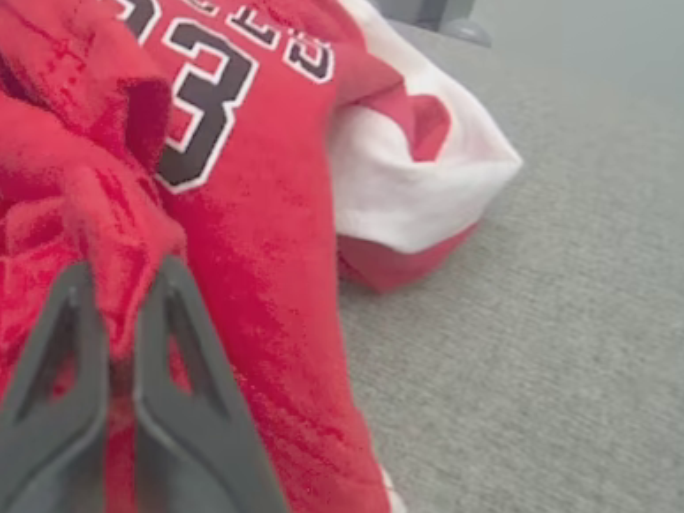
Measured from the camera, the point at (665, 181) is 289 mm away.
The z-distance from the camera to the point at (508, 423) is 196 mm.
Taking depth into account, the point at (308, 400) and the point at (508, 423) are 71 mm apart.
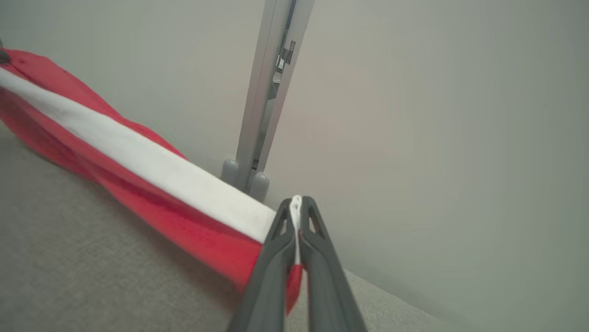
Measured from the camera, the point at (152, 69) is 494 mm away.
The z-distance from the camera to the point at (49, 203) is 160 mm.
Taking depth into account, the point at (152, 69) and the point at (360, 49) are 449 mm apart.
